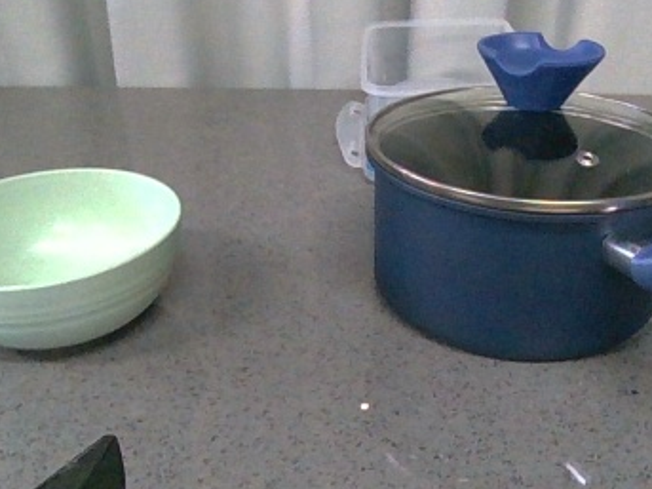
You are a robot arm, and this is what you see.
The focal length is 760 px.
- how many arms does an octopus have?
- An octopus has eight arms.
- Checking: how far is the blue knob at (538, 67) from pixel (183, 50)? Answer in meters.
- Around 0.481 metres
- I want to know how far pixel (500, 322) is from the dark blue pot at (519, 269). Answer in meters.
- Around 0.031 metres
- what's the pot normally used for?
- Cooking food
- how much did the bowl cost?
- Can't tell from a photo
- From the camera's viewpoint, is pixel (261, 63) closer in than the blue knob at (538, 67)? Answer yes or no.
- No
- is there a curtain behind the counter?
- Yes, a pale curtain hangs behind it.
